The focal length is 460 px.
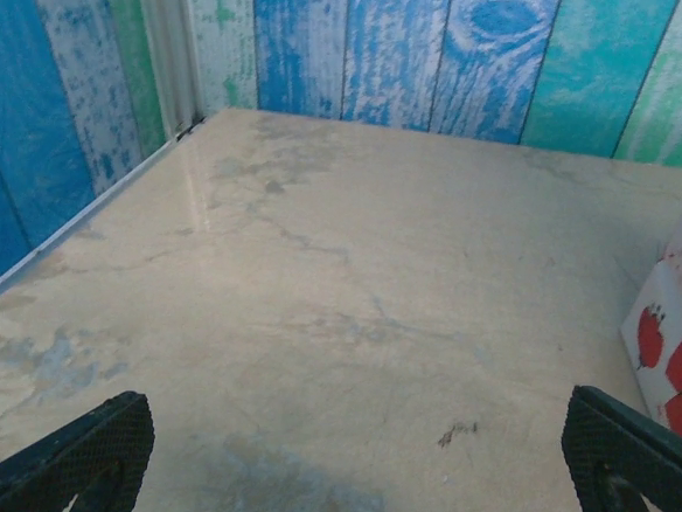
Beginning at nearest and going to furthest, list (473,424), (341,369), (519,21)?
(473,424) < (341,369) < (519,21)

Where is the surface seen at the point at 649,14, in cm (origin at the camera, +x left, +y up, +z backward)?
(-26.9, 21.0, -38.4)

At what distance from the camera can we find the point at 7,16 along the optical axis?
30.7 centimetres

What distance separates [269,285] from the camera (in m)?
0.276

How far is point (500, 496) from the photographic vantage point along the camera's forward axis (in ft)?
0.599

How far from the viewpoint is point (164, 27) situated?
1.488 feet

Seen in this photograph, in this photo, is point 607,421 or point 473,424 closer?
point 607,421

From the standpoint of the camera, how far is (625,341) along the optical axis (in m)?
0.247

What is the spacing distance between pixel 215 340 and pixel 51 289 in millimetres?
107

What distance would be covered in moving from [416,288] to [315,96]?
293 mm

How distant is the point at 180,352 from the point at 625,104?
1.477 feet

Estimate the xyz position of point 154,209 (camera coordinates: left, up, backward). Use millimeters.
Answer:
(135, 34, -334)

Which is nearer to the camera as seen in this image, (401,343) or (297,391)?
(297,391)

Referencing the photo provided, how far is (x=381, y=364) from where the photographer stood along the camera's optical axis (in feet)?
0.766

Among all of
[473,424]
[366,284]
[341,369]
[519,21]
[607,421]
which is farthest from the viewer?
[519,21]

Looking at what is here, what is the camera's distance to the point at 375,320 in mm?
256

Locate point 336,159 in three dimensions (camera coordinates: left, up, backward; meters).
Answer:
(0.003, 0.086, -0.409)

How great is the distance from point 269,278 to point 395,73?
285mm

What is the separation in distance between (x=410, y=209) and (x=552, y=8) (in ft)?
0.773

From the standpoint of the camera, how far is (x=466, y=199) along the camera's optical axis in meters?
0.366

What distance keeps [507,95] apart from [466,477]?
37.9 cm

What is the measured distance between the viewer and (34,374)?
22.0cm

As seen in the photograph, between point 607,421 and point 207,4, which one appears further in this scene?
point 207,4
